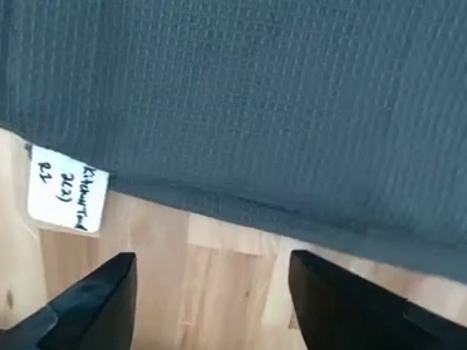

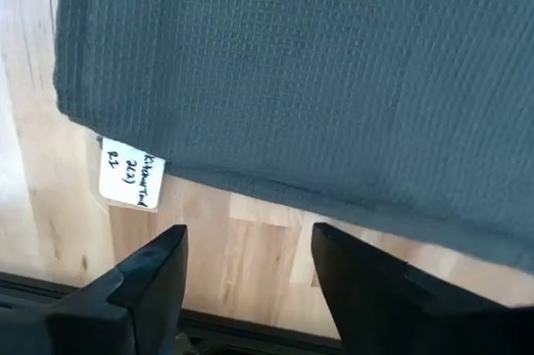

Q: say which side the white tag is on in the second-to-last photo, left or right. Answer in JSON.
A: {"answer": "left"}
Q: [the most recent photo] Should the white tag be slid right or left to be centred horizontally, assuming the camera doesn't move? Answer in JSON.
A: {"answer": "right"}
